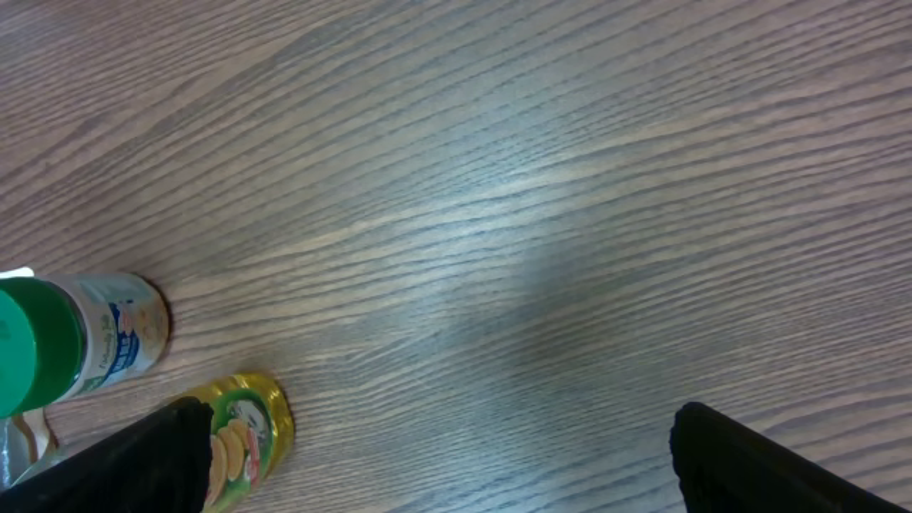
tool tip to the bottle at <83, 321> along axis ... 0.122 metres
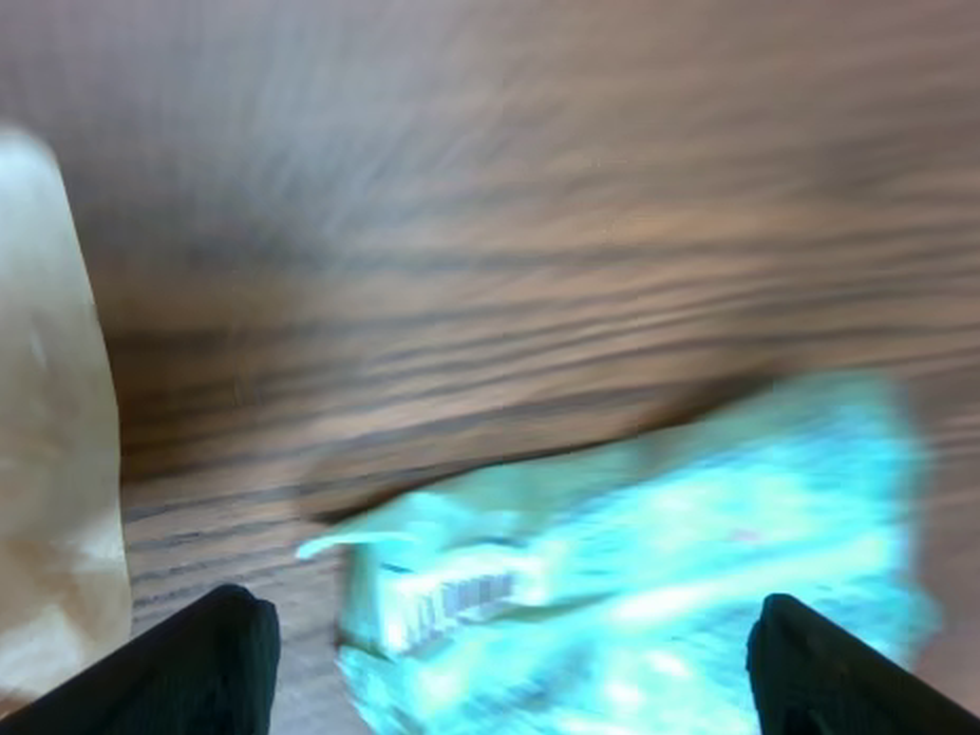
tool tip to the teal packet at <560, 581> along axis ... 0.025 metres
